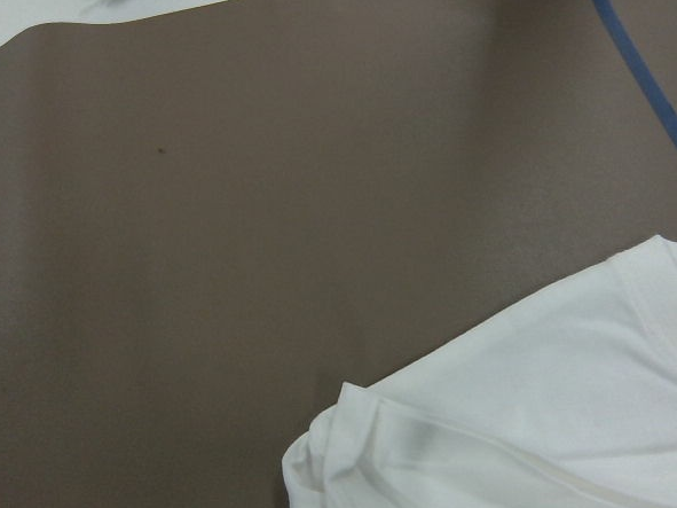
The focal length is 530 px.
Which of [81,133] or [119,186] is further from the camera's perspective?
[81,133]

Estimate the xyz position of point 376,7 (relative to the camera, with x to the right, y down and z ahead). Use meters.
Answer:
(0.025, -0.160, 0.347)

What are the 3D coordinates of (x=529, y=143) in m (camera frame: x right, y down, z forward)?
(0.103, -0.059, 0.289)

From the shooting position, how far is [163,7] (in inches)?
20.72

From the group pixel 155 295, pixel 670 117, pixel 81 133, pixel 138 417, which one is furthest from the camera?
pixel 81 133

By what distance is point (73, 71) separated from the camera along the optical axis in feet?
1.129

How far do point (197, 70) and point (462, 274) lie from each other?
209 mm

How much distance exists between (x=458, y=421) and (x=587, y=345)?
67 mm

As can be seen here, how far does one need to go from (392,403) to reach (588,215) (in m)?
0.136

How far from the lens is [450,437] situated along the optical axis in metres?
0.224

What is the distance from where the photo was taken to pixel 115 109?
1.072 feet

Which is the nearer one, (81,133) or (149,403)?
(149,403)

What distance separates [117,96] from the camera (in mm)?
332

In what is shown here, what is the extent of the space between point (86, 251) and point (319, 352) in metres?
0.138

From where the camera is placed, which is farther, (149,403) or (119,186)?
(119,186)

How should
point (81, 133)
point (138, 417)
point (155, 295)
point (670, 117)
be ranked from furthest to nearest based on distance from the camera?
point (81, 133), point (670, 117), point (155, 295), point (138, 417)

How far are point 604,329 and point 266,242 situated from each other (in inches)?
6.53

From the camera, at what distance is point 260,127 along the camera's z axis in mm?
310

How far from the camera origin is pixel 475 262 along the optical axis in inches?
10.25

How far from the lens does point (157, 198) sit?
29.4 cm

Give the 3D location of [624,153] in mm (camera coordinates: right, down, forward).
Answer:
(151, -53, 281)

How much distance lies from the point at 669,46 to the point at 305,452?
304 millimetres

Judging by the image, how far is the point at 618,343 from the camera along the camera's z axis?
0.236m
